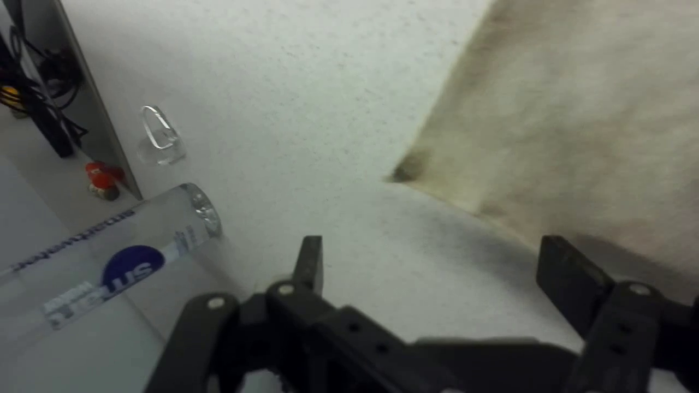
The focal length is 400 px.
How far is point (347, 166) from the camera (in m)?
0.266
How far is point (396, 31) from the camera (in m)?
0.192
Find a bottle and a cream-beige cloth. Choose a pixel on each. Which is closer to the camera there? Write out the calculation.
Bottle: at (61, 283), depth ≈ 36.6 cm
Cream-beige cloth: at (554, 148), depth ≈ 16.7 cm
Compare the depths: 16.7 < 36.6
Answer: cream-beige cloth
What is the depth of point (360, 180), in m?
0.265
